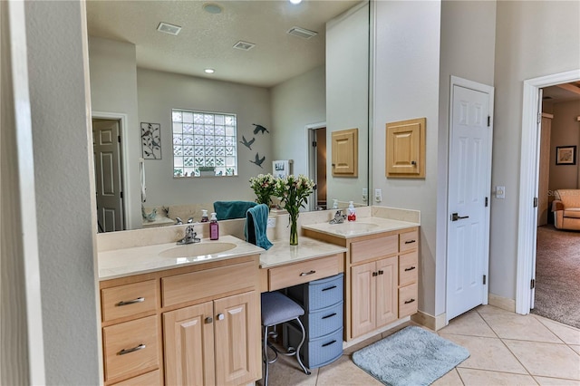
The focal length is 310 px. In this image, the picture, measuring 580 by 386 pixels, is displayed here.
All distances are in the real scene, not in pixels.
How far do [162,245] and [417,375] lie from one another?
1.92 meters

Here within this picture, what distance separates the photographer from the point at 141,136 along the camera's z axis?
2109mm

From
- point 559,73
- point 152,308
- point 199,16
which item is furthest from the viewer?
point 559,73

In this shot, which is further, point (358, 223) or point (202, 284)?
point (358, 223)

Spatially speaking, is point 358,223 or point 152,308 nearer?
point 152,308

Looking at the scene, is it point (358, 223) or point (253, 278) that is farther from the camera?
point (358, 223)

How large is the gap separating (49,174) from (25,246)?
0.11m

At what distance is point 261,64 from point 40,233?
8.03 feet

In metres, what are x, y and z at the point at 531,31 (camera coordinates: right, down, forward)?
(2.19, -1.47, 2.82)

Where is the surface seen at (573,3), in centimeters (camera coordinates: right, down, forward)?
(233, -156, 255)

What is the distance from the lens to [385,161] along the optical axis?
10.0 feet

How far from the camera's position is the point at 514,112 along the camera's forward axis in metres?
2.93

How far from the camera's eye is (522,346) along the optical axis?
7.98ft

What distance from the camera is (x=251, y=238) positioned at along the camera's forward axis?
2230mm

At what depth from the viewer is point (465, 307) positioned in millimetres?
2953

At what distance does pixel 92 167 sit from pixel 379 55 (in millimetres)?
3093

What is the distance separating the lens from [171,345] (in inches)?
64.6

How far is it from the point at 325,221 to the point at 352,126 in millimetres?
1023

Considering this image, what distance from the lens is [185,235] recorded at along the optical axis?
2.16 meters

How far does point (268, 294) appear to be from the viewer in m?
2.30

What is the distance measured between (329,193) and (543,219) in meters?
7.00

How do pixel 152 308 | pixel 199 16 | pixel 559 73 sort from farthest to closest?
pixel 559 73 → pixel 199 16 → pixel 152 308

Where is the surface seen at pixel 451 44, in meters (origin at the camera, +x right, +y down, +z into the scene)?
(1.39, -1.27, 2.66)
